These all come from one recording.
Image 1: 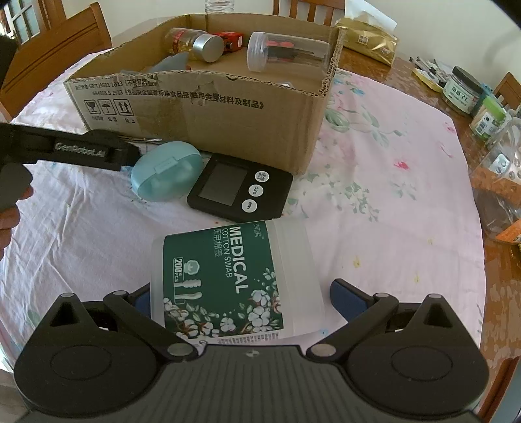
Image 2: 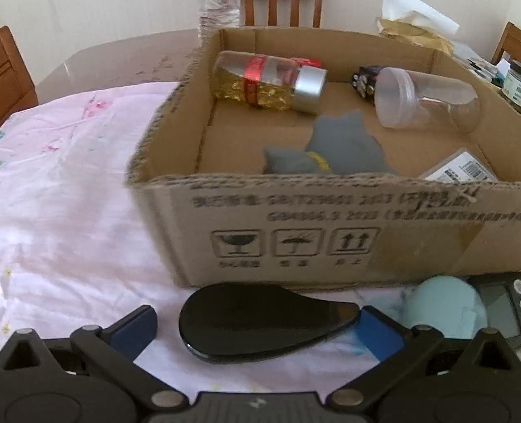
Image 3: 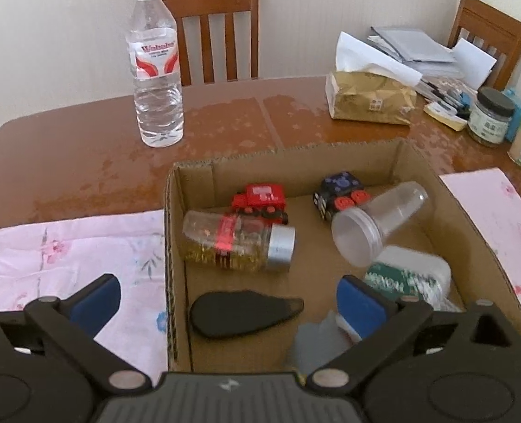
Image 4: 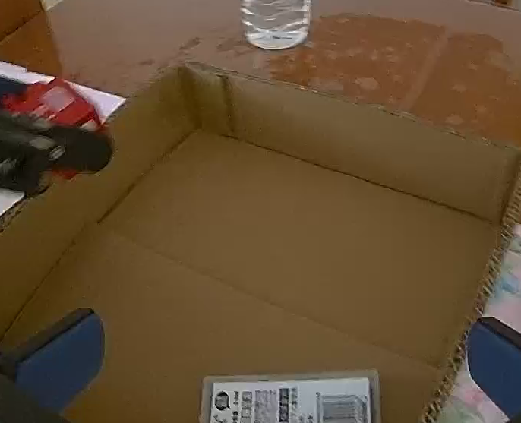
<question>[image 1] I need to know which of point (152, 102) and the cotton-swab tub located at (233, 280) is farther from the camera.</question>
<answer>point (152, 102)</answer>
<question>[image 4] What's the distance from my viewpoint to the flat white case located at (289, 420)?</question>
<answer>about 254 millimeters</answer>
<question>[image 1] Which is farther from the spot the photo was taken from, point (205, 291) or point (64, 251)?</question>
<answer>point (64, 251)</answer>
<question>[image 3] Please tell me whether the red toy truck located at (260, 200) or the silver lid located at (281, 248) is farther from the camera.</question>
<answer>the red toy truck</answer>
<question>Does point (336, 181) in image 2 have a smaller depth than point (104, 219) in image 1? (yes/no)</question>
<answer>yes</answer>
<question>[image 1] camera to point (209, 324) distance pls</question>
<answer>about 105 millimeters</answer>
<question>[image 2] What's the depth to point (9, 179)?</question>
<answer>about 216 millimeters</answer>
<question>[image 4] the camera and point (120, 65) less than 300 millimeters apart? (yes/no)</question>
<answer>no</answer>
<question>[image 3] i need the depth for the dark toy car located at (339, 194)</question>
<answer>about 328 millimeters</answer>
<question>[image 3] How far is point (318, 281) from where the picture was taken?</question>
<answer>about 294 millimeters</answer>
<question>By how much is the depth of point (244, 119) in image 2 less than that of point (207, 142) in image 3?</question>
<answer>209 millimeters</answer>
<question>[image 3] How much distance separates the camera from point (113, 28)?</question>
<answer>about 980 millimeters</answer>
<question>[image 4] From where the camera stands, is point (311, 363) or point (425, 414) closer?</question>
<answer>point (425, 414)</answer>
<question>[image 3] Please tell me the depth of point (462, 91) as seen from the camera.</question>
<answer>about 558 millimeters</answer>
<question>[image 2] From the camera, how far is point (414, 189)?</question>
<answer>about 101 millimeters</answer>
